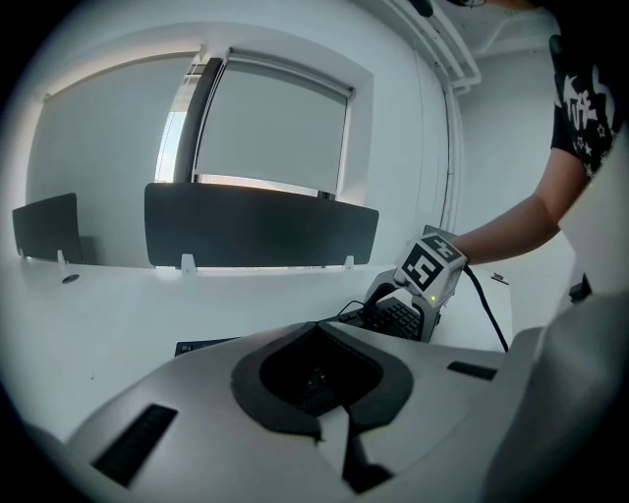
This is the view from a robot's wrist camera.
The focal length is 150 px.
Q1. What depth would a depth sensor at the camera report for the point at (184, 204) (cm)?
A1. 29.9cm

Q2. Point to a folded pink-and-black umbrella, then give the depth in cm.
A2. no folded pink-and-black umbrella in this image

Q3. Depth check: is the keyboard at pixel (392, 317) in front of the point at (221, 323) from the camera's point of view? Reply YES or NO.
A3. NO

Q4. Could you figure out which of the point at (345, 197) and the point at (219, 307) is farther away?
A4. the point at (345, 197)

